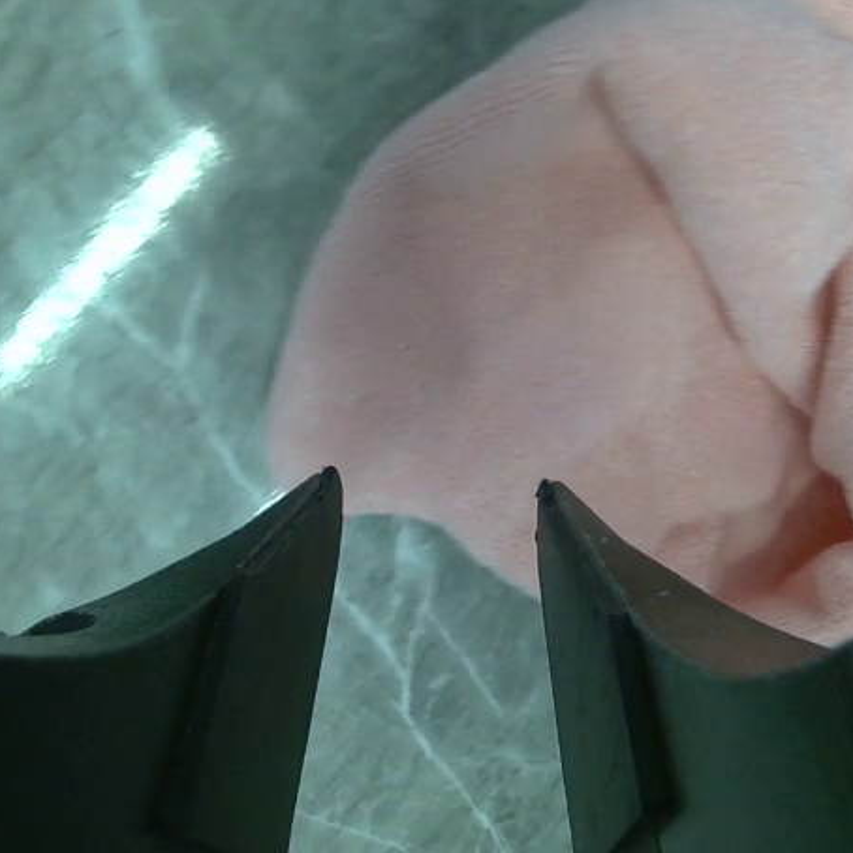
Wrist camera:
Q: How far must I push the gripper forward so the fingertips line up with the towel at [714, 265] in centimetres?
A: roughly 7.3 cm
Q: Measure the sideways offset of the towel at [714, 265] from the jaws. Report lengths in centimetres.
A: 7.1 cm right
